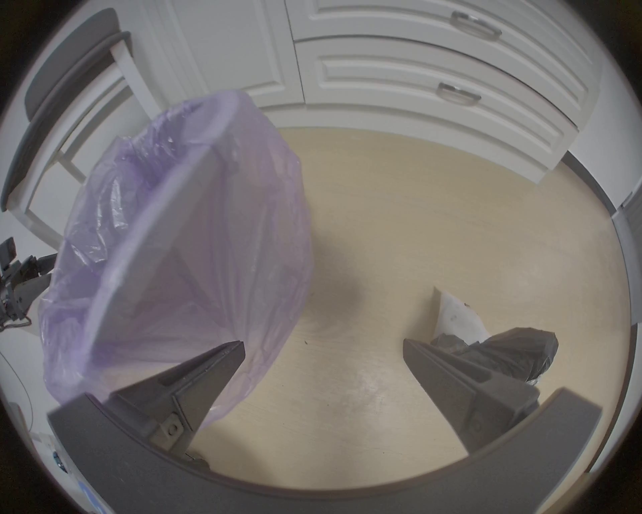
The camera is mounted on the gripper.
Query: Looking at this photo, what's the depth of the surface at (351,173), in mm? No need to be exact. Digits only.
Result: 363
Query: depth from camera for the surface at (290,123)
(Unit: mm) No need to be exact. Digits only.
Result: 482
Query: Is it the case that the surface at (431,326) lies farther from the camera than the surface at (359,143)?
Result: no
